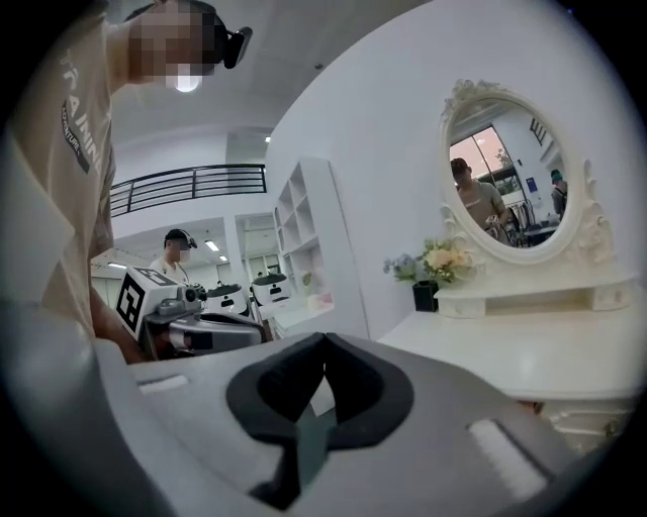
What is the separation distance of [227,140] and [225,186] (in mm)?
1858

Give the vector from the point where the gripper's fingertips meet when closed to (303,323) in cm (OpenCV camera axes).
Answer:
(-11.4, 36.4, 79.7)

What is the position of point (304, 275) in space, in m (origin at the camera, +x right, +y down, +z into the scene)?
(-0.195, 0.193, 1.597)

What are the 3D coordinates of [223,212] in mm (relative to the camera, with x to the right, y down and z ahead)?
(-2065, -925, 2793)

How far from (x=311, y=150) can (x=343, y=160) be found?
1.902ft

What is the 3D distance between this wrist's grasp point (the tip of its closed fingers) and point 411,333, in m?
0.520

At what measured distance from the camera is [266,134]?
3.645m

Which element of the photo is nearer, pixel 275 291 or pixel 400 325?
pixel 400 325

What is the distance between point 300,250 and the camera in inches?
64.03

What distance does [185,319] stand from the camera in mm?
135

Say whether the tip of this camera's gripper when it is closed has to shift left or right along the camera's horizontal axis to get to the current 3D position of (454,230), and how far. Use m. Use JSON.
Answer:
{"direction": "right", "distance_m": 0.536}

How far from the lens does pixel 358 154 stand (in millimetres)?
915

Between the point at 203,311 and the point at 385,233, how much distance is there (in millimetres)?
896

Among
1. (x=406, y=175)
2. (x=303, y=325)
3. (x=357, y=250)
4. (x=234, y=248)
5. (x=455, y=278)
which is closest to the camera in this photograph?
(x=455, y=278)

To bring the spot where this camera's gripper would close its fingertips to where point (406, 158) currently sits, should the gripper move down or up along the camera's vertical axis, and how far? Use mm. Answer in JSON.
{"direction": "up", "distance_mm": 555}

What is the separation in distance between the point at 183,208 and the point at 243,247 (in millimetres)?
2027

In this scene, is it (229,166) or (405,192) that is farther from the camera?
(229,166)

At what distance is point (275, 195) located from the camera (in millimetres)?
2824

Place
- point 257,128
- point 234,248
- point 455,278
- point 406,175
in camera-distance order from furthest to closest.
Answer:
point 257,128
point 234,248
point 406,175
point 455,278

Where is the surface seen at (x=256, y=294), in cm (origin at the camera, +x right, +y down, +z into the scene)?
(-100.1, 56.1, 214.7)

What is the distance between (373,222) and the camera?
0.928m

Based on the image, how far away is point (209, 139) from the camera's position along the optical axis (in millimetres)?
3104

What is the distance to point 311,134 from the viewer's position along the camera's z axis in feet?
4.443

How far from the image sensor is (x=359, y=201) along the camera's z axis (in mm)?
1000

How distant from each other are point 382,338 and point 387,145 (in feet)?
3.143

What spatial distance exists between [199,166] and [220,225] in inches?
68.06

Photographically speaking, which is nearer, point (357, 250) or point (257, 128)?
point (357, 250)
